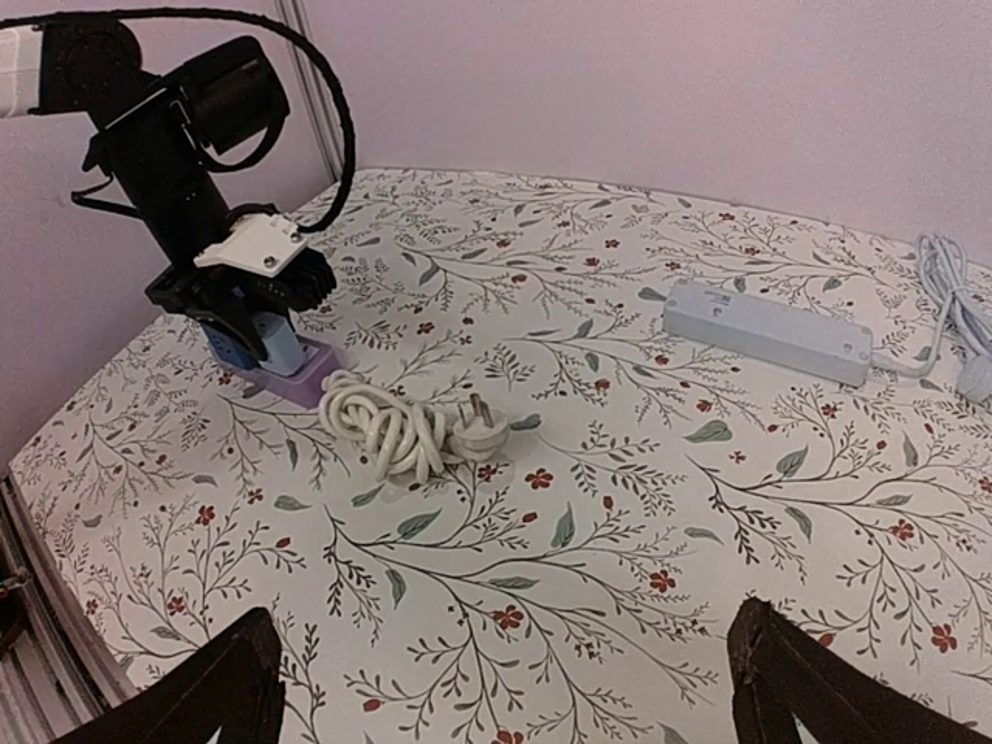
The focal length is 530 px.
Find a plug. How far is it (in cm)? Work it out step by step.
Pixel: (476, 437)
Edges: (461, 420), (499, 449)
Apparent size = √((499 - 461)² + (449 - 420)²) = 48 px
Real size ≈ 3.1 cm
Distance = focal length · real size / apparent size = 530 · 3.1 / 48 = 34.2 cm
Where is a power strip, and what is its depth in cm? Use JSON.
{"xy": [769, 332], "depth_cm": 36.1}
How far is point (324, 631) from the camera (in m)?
0.28
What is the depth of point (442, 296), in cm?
50.8
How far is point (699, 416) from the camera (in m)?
0.35
